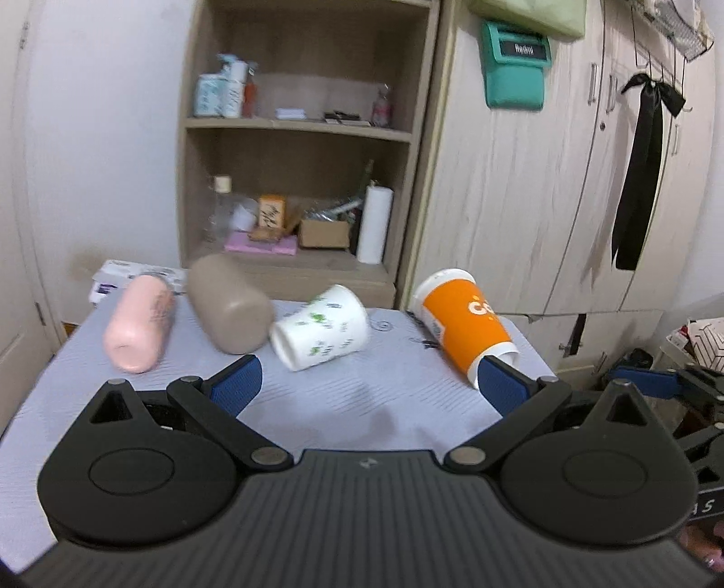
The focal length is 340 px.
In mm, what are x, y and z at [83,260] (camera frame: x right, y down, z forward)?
(-1091, -78, 958)

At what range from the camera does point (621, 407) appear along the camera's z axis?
0.235 feet

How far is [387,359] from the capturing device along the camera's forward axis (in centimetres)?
36.0

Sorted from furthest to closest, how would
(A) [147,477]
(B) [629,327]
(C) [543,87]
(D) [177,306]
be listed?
(B) [629,327]
(C) [543,87]
(D) [177,306]
(A) [147,477]

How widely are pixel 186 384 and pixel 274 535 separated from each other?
0.063 meters

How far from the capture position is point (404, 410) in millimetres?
296

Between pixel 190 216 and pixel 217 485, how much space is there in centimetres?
74.1

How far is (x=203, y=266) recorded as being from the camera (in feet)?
1.105

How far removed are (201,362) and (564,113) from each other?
30.55 inches

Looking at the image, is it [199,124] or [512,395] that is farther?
[199,124]

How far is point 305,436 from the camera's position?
9.92 inches

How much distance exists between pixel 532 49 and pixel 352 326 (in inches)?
23.21

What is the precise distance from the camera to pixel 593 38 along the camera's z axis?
1.568ft

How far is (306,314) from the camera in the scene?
12.35 inches

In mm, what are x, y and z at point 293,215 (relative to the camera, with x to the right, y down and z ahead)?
(-192, -174, 877)

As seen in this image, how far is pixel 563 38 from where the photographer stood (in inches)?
16.54

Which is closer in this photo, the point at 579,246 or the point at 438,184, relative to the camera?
the point at 438,184

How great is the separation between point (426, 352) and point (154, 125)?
1.031 meters

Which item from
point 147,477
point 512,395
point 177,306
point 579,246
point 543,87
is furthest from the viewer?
point 579,246

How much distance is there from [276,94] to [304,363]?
2.510ft

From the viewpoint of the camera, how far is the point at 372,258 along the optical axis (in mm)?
796

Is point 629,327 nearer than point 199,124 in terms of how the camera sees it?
No

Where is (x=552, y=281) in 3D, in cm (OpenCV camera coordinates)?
(46.3, 0.0, 74.6)
